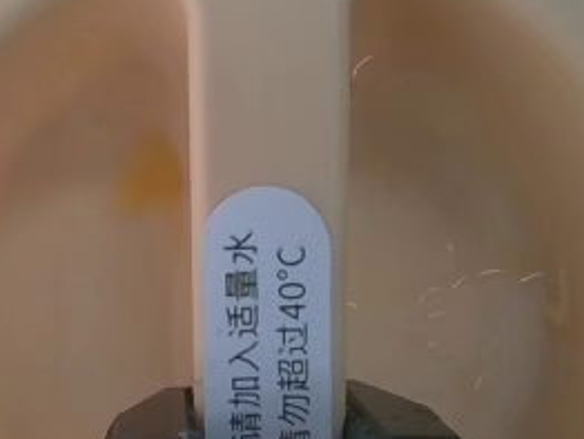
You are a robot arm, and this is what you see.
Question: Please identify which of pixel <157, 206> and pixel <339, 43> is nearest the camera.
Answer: pixel <339, 43>

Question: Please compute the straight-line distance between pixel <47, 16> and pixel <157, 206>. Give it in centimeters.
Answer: 2.9 cm

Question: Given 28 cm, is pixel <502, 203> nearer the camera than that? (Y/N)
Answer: Y

